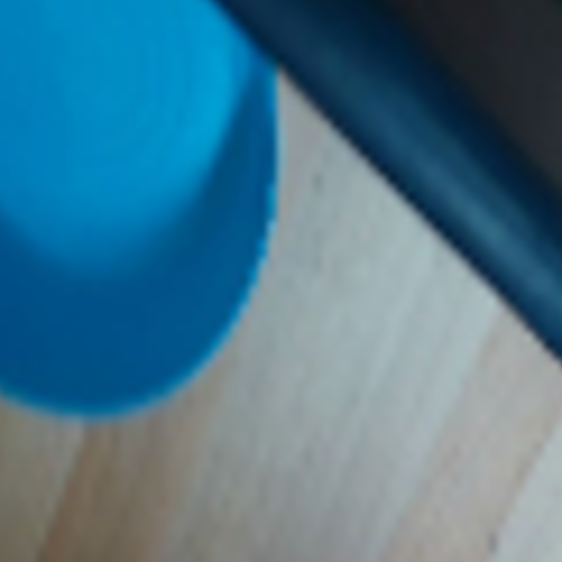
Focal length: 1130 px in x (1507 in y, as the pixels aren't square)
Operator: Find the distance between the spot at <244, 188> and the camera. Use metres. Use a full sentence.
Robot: The range from the camera to the spot at <244, 188> is 0.366 metres.
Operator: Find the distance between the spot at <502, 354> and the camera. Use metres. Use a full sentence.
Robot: The range from the camera to the spot at <502, 354> is 0.368 metres.
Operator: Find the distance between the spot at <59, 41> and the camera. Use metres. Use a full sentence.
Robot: The range from the camera to the spot at <59, 41> is 0.384 metres.
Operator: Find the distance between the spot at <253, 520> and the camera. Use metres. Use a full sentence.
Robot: The range from the camera to the spot at <253, 520> is 0.401 metres.
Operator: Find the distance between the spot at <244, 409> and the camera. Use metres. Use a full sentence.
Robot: The range from the camera to the spot at <244, 409> is 0.389 metres.
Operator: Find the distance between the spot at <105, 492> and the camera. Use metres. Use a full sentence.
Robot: The range from the camera to the spot at <105, 492> is 0.408 metres.
